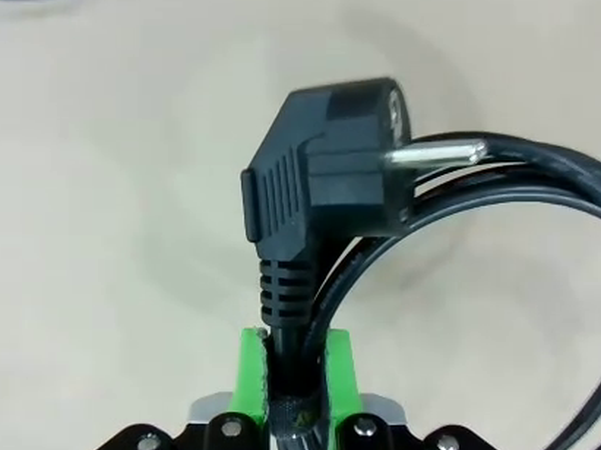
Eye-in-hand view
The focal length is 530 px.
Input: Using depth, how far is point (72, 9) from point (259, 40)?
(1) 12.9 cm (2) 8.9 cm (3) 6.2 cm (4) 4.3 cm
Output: (2)
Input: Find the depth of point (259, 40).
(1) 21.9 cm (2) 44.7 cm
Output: (1)
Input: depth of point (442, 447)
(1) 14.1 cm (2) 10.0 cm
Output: (2)
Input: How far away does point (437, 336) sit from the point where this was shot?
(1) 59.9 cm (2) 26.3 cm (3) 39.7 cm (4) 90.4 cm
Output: (2)
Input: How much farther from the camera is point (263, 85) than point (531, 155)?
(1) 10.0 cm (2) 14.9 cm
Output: (1)
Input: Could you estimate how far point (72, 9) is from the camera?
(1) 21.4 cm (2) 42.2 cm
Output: (1)
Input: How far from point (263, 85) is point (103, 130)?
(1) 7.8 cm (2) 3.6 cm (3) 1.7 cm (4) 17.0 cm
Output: (1)
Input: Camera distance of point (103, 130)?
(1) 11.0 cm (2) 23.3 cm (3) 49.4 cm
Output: (2)
